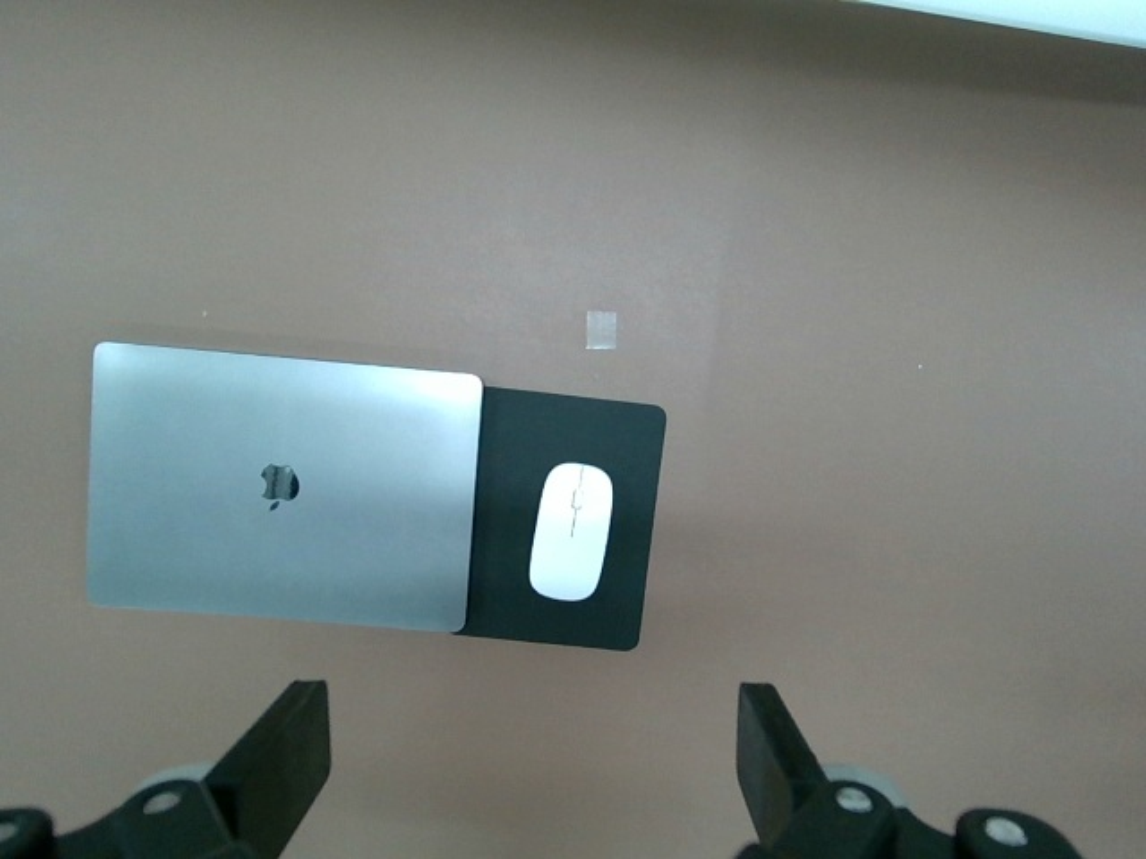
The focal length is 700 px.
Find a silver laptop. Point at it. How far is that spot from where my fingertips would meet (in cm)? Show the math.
Where the fingertips would meet: at (535, 699), depth ≈ 16.4 cm
Silver laptop: at (273, 487), depth ≈ 55.0 cm
Forward = object depth - fingertip depth = 55.0 - 16.4 = 38.6 cm
Right of the fingertips ≈ -23.3 cm
Down from the fingertips ≈ -2.2 cm
Straight-line distance = √(forward² + right² + down²) = √(38.6² + (-23.3)² + (-2.2)²) = 45.1 cm
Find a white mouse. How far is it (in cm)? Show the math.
Pixel: (575, 514)
Edge pixels: (560, 600), (583, 464)
Size in the image = √((583 - 560)² + (600 - 464)²) = 138 px
True size ≈ 11.4 cm
Depth = focal length × true size / size in the image = 700 × 11.4 / 138 = 57.8 cm
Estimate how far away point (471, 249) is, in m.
0.548
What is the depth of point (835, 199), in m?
0.554
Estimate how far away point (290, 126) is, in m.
0.534
